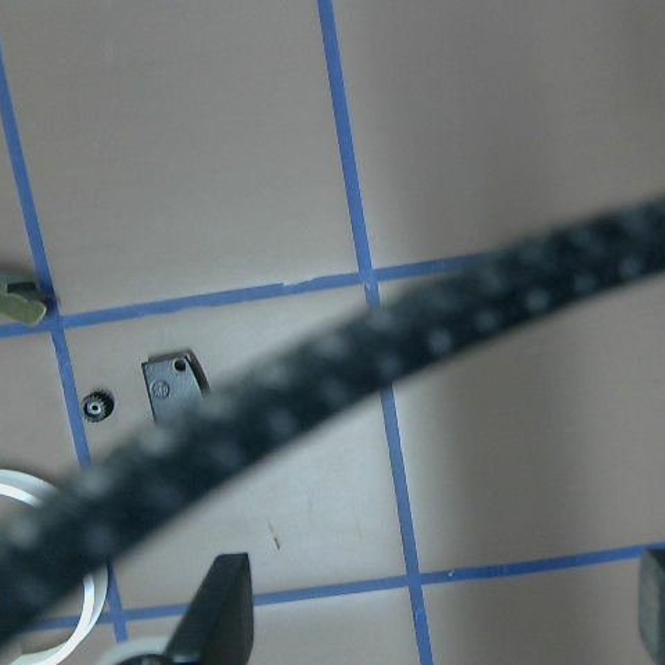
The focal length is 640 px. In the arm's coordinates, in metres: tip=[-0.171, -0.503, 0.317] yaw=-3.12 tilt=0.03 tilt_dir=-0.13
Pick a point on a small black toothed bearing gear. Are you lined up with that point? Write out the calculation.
Small black toothed bearing gear: at (97, 402)
Where the gripper would land: (422, 364)
Gap right in the image: about -0.246 m
Gap up in the image: about -0.025 m
Image right, in the arm's axes = (cos(yaw), sin(yaw)) = (cos(-3.12), sin(-3.12)) = (-1.000, -0.022)
Image up, in the arm's axes = (-sin(yaw), cos(yaw)) = (0.022, -1.000)
Move = gap right * image right + gap up * image up = -0.246 * (-1.000, -0.022) + (-0.025) * (0.022, -1.000) = (0.245, 0.030) m
Target = tip + move = (-0.171, -0.503) + (0.245, 0.030) = (0.074, -0.473) m
Distance to move = sqrt(0.245^2 + 0.030^2) = 0.247 m
Lined up (within 0.02 m)? 0.247 >= 0.02, so no
